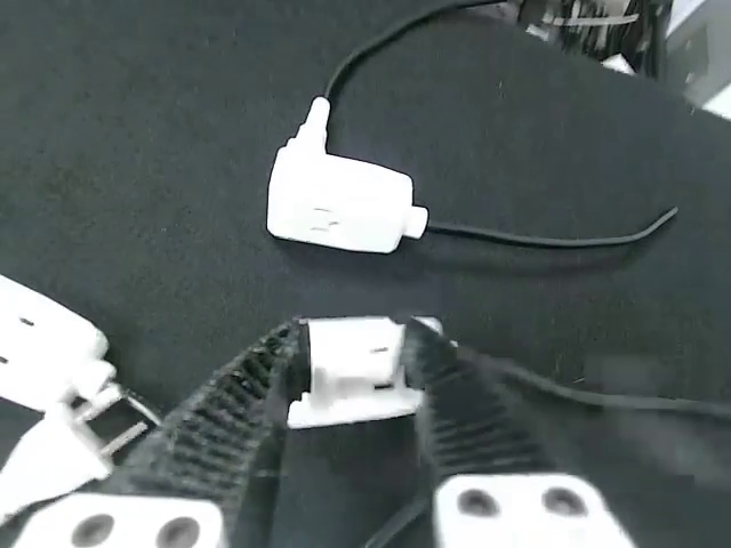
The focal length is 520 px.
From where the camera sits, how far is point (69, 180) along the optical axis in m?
0.187

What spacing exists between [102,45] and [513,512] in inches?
8.82

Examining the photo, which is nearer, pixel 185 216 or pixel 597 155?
pixel 185 216

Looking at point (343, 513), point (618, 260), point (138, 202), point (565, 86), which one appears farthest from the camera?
point (565, 86)

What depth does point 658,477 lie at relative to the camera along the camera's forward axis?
0.606ft

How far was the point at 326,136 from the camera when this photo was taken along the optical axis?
213 millimetres

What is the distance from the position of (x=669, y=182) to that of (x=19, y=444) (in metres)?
0.271

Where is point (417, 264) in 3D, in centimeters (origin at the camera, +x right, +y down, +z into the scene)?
(2.2, -0.1, 19.9)

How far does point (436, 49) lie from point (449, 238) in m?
0.096

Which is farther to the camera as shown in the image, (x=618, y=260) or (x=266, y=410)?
(x=618, y=260)

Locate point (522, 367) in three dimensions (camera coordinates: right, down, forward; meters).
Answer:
(0.060, 0.037, 0.191)

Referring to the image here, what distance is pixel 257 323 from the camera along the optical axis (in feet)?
0.590

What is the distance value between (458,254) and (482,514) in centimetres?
13.7

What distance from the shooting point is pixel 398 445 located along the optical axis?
173mm

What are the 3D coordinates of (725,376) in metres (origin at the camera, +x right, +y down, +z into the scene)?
(0.144, 0.043, 0.204)

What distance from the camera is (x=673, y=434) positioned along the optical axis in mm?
192

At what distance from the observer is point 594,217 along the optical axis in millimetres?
221

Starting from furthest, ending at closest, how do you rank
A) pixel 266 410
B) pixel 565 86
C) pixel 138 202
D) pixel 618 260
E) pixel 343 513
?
pixel 565 86, pixel 618 260, pixel 138 202, pixel 343 513, pixel 266 410

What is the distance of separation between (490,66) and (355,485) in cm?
19.1

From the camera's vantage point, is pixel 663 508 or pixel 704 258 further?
pixel 704 258

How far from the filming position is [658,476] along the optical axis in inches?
7.28

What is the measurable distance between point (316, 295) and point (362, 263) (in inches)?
0.85

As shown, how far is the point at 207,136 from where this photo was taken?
0.668ft
